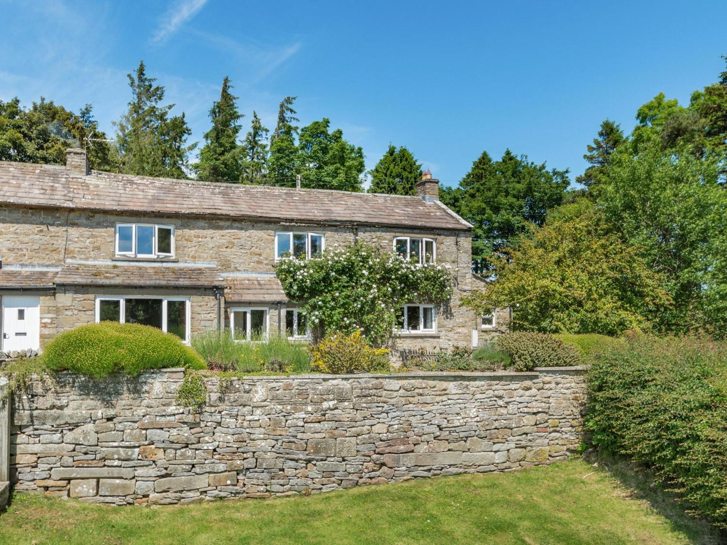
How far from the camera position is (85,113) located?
3647cm

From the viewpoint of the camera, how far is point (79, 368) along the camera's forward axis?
894 centimetres

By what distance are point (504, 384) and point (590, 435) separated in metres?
2.57

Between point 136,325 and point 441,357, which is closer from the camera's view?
point 136,325

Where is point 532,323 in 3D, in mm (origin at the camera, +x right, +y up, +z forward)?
(5962, -1812, 16578)

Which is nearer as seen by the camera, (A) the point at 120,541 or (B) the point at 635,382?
(A) the point at 120,541

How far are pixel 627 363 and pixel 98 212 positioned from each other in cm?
1655

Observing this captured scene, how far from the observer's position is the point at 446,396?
1070 centimetres

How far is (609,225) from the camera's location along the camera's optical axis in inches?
739

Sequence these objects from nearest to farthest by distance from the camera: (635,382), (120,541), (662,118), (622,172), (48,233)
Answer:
(120,541) → (635,382) → (48,233) → (622,172) → (662,118)

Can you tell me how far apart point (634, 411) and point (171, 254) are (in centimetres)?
1487

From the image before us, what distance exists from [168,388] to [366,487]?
15.1 ft

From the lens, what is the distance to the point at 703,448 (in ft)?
24.4

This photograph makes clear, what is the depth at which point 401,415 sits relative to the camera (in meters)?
10.4

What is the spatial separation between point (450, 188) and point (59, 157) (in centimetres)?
2729

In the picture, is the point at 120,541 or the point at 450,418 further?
the point at 450,418

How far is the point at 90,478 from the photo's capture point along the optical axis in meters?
8.98

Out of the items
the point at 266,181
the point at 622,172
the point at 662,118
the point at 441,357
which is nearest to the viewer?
the point at 441,357

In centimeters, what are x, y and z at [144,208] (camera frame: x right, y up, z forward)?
(-780, 228, 1675)

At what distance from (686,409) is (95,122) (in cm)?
4122

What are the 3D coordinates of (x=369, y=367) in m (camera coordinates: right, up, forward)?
(0.14, -2.22, 10.96)

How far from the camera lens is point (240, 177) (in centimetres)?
3584

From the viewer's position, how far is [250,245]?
17.8 meters
